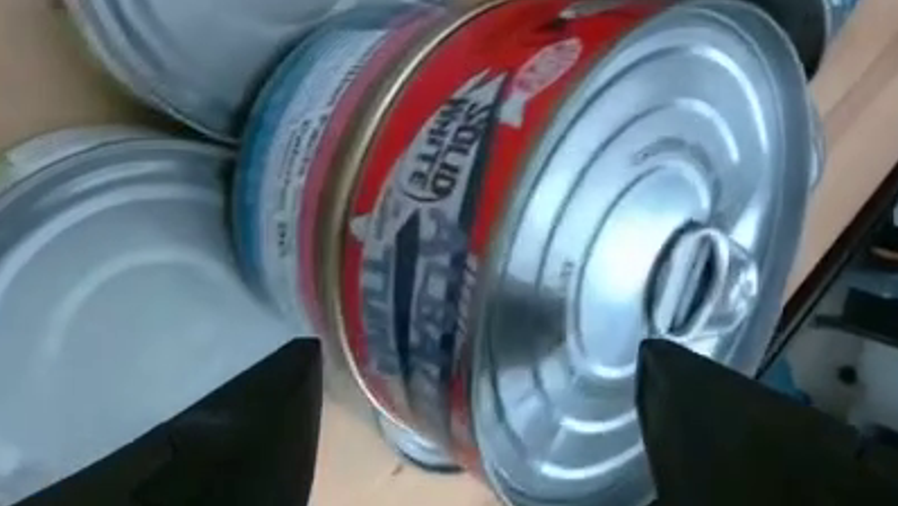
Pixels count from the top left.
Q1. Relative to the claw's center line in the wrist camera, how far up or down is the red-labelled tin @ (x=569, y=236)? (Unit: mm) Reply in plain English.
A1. Move 19 millimeters up.

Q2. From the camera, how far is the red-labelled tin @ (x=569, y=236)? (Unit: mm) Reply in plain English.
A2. It's about 107 millimeters away.

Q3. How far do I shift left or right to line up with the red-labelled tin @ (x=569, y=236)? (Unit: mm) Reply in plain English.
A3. My estimate is 16 millimeters to the right.

